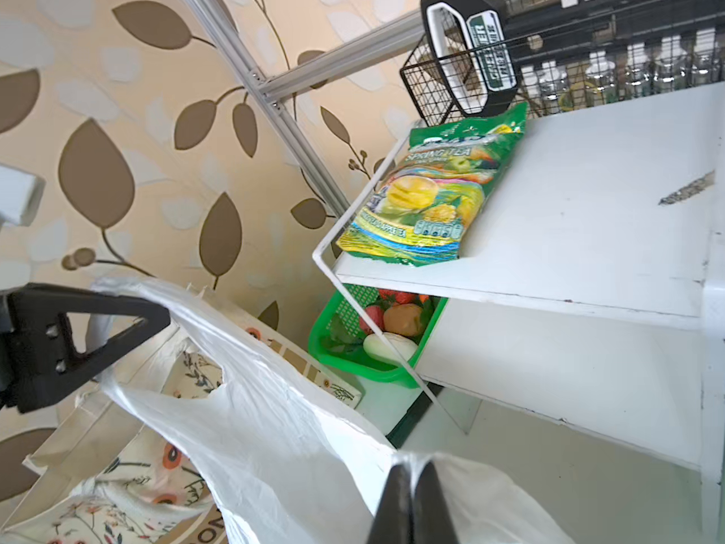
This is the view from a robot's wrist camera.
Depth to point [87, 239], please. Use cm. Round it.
Looks like 65 centimeters.
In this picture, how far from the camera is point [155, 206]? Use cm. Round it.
The depth is 71 centimeters.
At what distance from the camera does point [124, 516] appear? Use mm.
475 millimeters or so.
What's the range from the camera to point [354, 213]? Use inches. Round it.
Roughly 14 inches.
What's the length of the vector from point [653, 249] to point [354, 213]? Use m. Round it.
0.25 meters or so.
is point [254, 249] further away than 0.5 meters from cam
yep
